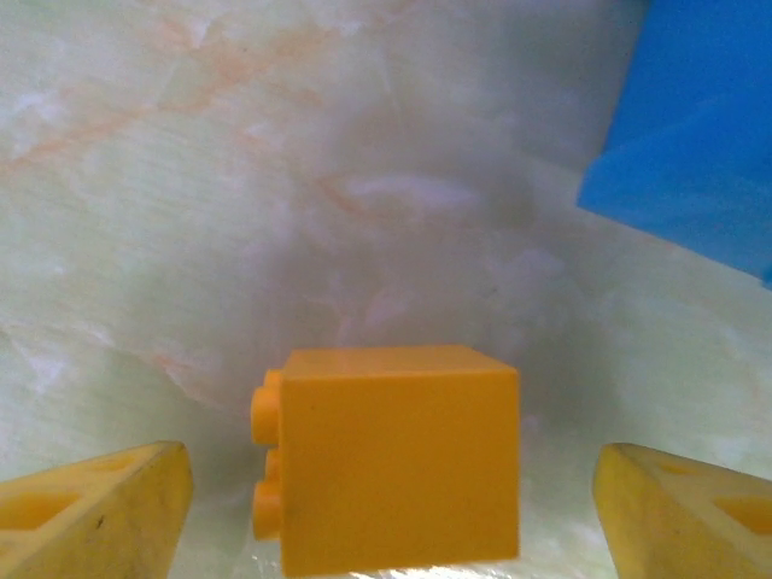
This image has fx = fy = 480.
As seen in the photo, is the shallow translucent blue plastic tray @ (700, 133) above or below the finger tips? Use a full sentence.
The shallow translucent blue plastic tray @ (700, 133) appears above the finger tips in the photo.
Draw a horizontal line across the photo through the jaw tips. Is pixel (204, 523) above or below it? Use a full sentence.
In the photo, pixel (204, 523) is below the jaw tips.
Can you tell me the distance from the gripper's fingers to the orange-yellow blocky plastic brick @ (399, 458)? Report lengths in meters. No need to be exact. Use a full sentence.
The straight-line distance between the gripper tips and the orange-yellow blocky plastic brick @ (399, 458) is 0.02 m.
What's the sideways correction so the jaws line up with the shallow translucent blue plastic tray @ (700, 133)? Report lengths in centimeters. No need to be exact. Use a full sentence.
To line the gripper up with the shallow translucent blue plastic tray @ (700, 133), it needs to move 4 cm right.
